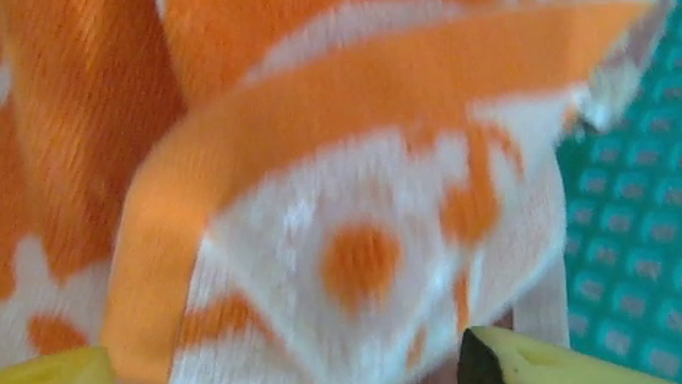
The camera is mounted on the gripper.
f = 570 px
Input: What is the vertical displacement of the orange towel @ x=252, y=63 from the gripper axis in the gripper's frame, in millimeters?
Output: 42 millimeters up
Input: In 3D, how far are the fingertips from the teal basket @ x=655, y=186, in millimeters?
Output: 119 millimeters
Input: State the lateral offset of the orange towel with respect to the gripper tips. (in millimeters)
Output: 6 millimeters left
Input: What's the camera depth reading for the orange towel, in millimeters?
Output: 100 millimeters
